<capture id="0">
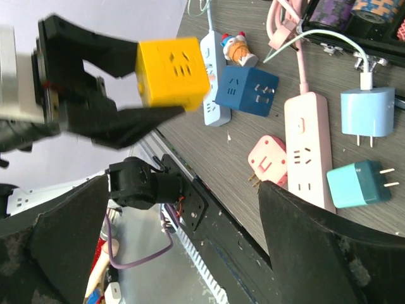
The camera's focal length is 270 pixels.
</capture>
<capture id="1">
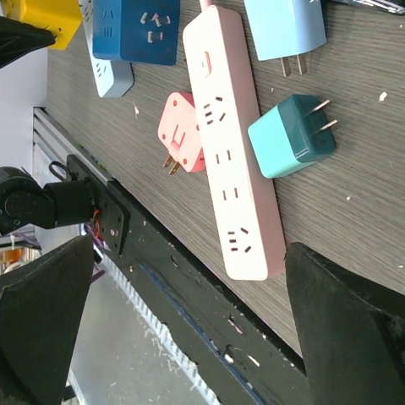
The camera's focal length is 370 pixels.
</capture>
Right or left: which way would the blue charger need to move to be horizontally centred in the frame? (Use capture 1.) right
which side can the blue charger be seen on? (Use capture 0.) right
